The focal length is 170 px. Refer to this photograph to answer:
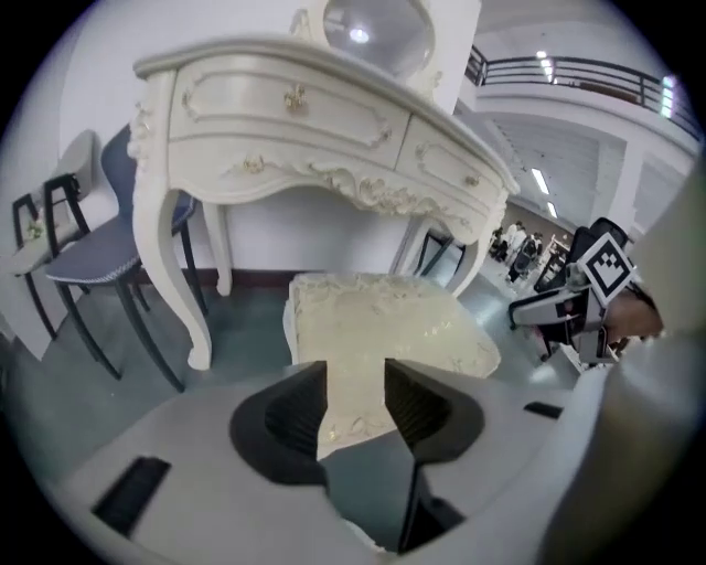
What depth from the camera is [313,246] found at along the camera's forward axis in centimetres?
78.0

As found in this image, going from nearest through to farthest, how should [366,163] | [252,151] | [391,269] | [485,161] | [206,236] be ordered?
1. [252,151]
2. [366,163]
3. [485,161]
4. [206,236]
5. [391,269]

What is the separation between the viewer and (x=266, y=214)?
24.23 inches

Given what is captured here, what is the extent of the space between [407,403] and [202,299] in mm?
786

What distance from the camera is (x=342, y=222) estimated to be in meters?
0.76

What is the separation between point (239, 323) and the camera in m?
0.59

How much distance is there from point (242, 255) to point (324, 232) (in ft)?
1.31

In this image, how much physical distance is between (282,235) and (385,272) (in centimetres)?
64.1

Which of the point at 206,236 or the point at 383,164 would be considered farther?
the point at 206,236

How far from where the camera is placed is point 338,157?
0.782ft

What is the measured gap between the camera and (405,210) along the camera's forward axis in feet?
1.11

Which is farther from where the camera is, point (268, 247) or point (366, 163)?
point (268, 247)

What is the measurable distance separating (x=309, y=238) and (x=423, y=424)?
77.3 centimetres

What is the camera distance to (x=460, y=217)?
384 millimetres

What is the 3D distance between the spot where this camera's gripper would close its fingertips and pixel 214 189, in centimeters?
29.8

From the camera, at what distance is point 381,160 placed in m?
0.27

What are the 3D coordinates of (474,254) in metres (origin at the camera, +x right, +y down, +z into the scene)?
(0.448, -0.102, 0.532)

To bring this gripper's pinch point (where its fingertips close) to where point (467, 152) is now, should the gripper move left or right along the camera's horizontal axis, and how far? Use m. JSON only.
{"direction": "right", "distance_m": 0.258}

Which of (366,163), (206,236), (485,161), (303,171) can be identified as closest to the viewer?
(303,171)

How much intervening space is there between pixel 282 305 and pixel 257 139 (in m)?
0.68

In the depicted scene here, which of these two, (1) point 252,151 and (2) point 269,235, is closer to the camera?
(1) point 252,151

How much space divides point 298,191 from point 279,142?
0.46 metres

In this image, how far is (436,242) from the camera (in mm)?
984

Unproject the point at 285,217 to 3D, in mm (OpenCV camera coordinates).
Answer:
(-291, -273, 652)

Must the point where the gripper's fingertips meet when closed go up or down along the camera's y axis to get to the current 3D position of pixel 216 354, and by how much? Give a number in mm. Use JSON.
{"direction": "down", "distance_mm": 205}

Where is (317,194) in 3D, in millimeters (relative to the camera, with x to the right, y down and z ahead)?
(-153, -365, 640)

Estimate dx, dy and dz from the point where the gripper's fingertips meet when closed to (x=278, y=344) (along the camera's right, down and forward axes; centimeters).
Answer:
(-29.8, 19.0, 47.9)
